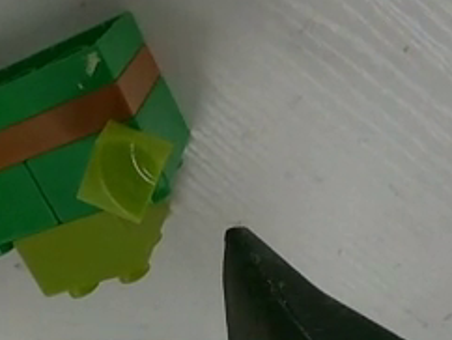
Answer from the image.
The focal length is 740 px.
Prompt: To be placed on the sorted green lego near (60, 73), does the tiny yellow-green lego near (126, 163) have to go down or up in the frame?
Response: up

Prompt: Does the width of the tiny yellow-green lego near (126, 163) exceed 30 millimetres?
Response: no

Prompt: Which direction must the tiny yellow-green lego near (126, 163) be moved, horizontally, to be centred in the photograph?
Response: right

